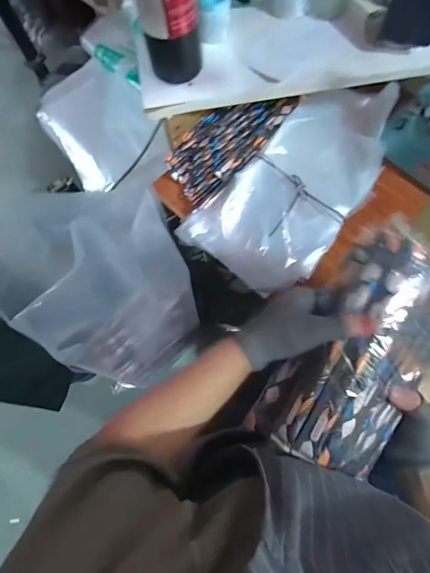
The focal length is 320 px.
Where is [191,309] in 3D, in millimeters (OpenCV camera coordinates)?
(-55, 53, 761)

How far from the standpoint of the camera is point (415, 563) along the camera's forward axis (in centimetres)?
19.8

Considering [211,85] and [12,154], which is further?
[12,154]

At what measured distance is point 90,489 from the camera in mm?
239

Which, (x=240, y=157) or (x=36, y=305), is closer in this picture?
(x=36, y=305)

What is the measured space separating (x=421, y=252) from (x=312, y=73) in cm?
35.2

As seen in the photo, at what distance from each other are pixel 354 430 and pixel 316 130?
49.0cm

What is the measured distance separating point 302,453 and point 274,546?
0.127 meters

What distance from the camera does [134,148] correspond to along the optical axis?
0.823 m

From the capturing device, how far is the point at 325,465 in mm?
307

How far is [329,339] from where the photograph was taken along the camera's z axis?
1.027ft

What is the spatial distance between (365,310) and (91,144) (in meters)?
0.825

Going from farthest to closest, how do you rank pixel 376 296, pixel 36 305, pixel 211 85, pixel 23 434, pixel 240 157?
pixel 23 434 > pixel 240 157 > pixel 211 85 > pixel 36 305 > pixel 376 296

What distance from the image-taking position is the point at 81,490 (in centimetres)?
23.6

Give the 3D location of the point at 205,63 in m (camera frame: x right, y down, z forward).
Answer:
(-0.016, -0.356, 0.501)

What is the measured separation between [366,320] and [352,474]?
162mm

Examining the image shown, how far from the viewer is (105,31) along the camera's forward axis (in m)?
0.837

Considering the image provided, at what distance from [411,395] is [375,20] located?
0.573 metres

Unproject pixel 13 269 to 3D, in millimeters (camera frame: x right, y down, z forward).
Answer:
(-747, -65, 1192)

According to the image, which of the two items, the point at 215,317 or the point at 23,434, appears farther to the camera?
the point at 23,434

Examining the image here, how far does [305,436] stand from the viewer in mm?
308

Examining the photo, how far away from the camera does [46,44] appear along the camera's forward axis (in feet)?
4.469

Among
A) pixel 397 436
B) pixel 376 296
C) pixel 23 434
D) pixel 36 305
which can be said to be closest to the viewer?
pixel 376 296
